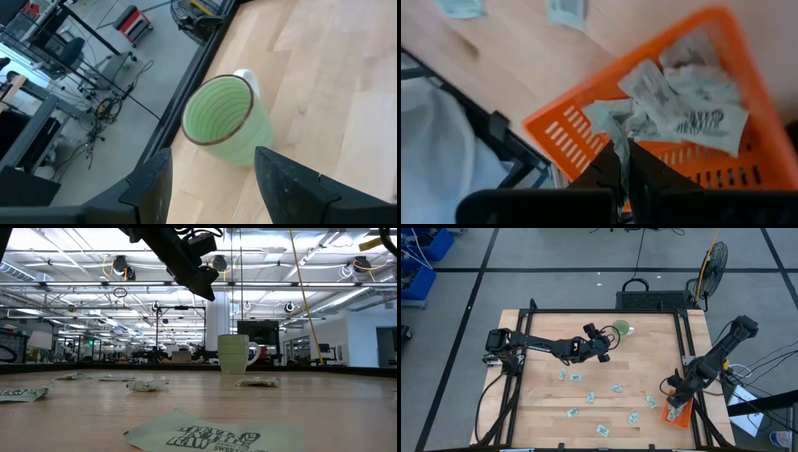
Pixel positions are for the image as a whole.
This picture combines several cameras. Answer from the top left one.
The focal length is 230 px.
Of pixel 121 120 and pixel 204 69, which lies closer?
pixel 204 69

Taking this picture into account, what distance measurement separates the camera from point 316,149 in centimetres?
26.8

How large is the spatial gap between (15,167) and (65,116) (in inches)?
32.20

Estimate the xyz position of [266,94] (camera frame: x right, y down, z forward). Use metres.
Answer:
(0.102, -0.026, 0.350)

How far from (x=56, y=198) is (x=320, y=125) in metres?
2.62

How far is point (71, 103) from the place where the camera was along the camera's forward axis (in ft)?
8.99

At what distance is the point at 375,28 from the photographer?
1.008 feet

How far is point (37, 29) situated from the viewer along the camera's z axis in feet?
7.29

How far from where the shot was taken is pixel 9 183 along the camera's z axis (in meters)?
1.75

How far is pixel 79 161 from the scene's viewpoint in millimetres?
2314

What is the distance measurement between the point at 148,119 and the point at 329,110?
6.004ft

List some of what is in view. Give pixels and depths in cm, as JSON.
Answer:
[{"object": "single green mug", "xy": [226, 120], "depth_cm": 30.3}]

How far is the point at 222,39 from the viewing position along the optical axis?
489mm

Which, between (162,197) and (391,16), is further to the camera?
(391,16)

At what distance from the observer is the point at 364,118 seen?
10.12 inches

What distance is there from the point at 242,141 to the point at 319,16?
0.28m

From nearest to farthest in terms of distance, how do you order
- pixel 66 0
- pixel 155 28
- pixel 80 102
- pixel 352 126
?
pixel 352 126 < pixel 66 0 < pixel 80 102 < pixel 155 28

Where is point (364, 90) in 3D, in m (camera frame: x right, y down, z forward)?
(0.194, -0.025, 0.273)
